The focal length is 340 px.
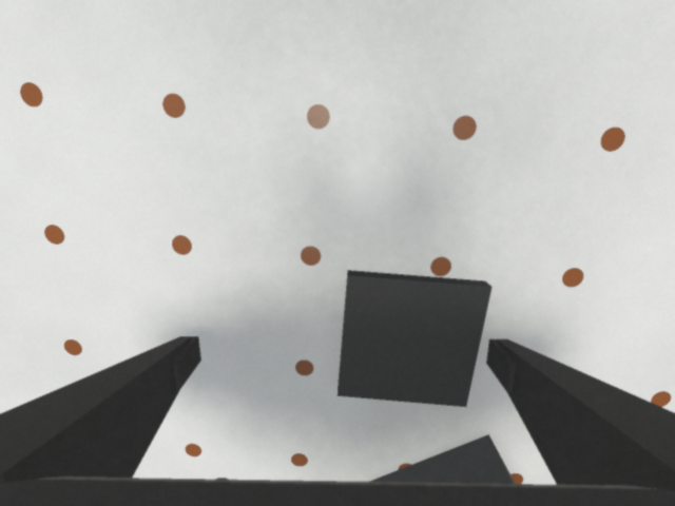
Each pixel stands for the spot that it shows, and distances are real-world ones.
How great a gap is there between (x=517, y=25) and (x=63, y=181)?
15.7cm

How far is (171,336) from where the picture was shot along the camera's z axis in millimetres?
137

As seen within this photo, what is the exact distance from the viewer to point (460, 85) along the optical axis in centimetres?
10.7

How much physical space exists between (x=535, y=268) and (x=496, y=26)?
7.9cm

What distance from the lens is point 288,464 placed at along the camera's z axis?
0.502 feet

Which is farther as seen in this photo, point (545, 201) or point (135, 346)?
point (135, 346)

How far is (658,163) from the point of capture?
0.366 feet

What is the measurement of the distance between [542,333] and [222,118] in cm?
13.9

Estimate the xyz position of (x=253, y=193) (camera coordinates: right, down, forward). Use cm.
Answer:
(-2.9, -2.1, 11.9)

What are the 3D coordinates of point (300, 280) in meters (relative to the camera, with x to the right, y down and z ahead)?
(-0.014, 0.010, 0.128)

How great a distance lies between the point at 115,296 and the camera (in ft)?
0.435

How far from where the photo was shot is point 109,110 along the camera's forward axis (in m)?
0.113

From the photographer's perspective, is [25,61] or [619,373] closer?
[25,61]

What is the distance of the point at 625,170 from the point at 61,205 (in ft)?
0.637

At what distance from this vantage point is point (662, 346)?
0.130 m

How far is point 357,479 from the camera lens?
0.154 meters
